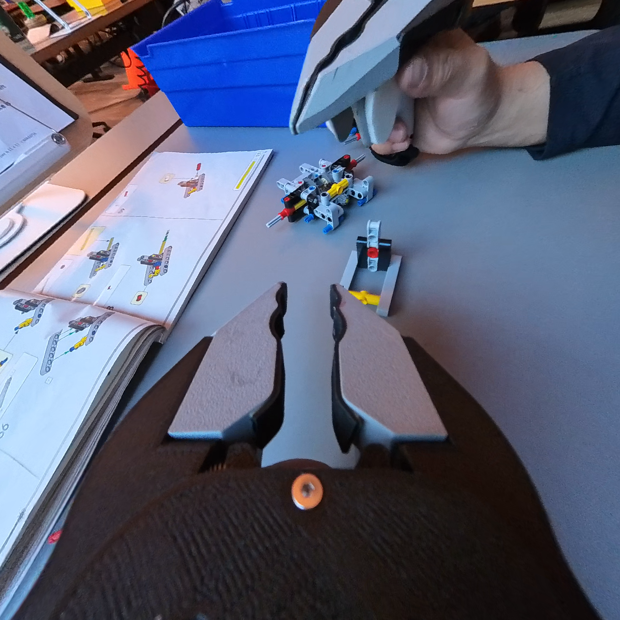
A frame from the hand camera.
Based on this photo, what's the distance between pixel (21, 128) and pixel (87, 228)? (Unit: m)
approx. 0.113 meters
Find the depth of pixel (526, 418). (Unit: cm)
approx. 14.0 centimeters
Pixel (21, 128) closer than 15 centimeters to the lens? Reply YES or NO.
NO
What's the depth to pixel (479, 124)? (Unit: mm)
approx. 208 millimeters
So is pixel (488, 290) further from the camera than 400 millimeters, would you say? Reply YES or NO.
NO
